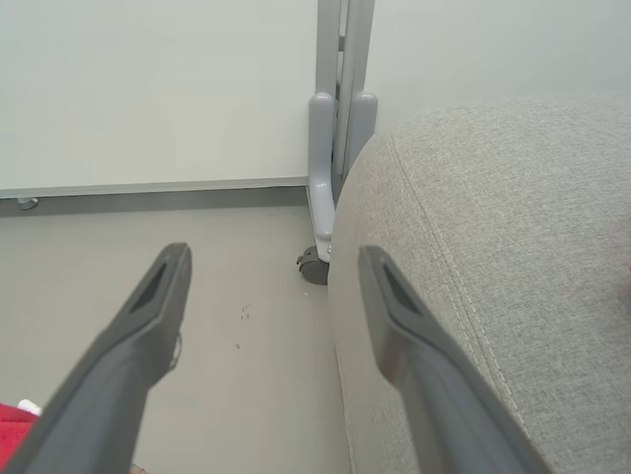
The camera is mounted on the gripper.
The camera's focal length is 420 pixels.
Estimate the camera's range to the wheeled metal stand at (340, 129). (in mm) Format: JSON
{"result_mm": 709}

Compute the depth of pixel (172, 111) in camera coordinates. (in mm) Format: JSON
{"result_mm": 656}

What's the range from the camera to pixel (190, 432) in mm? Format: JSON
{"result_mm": 499}

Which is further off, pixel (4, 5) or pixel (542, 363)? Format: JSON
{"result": "pixel (4, 5)"}

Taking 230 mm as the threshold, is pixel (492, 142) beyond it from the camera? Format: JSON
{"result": true}

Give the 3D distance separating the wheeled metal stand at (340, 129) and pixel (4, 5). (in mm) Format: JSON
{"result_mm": 533}

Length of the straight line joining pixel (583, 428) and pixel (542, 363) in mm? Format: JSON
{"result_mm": 31}

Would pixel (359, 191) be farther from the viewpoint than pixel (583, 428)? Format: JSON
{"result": true}

